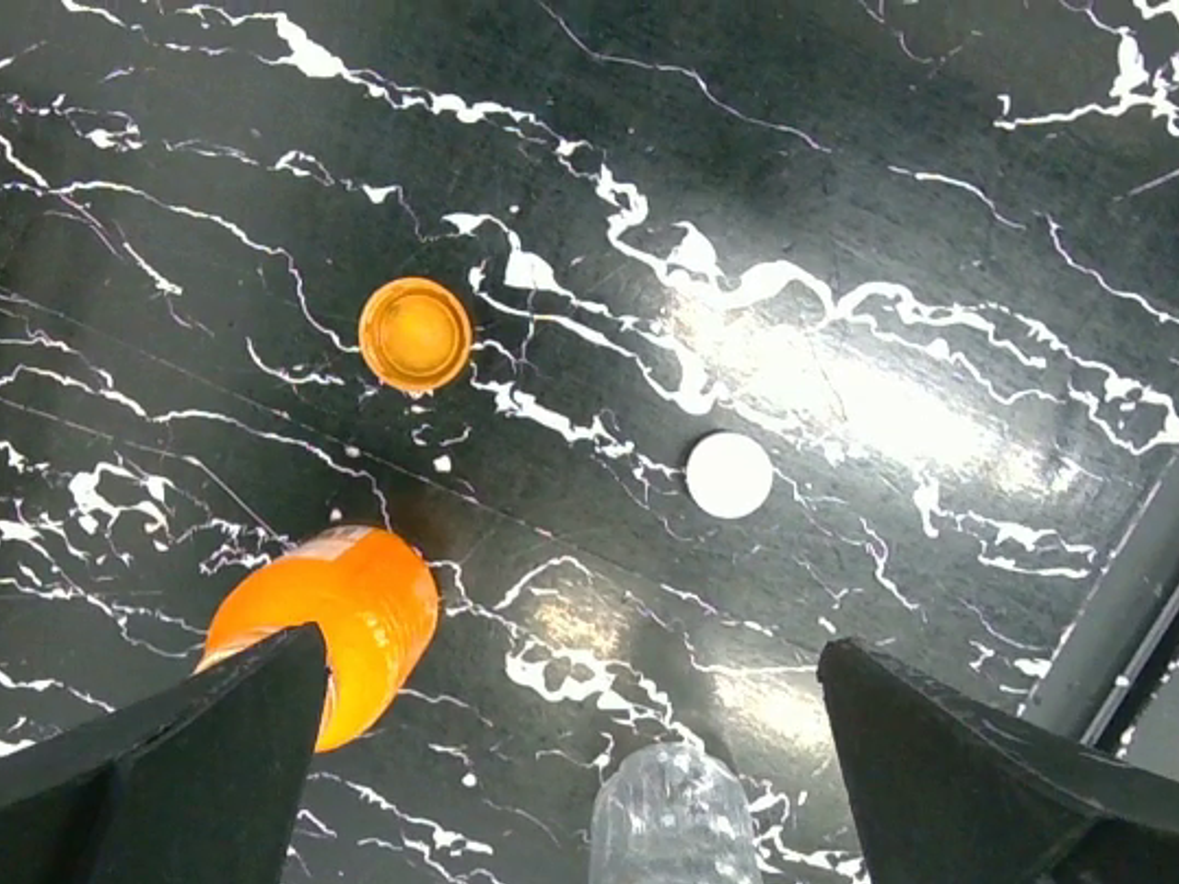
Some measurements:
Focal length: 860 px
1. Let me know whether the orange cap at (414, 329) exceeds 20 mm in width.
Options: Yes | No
Yes
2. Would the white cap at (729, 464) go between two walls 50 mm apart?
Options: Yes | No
Yes
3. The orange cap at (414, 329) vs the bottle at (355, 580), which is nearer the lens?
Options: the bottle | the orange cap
the bottle
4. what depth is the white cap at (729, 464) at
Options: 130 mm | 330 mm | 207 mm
330 mm
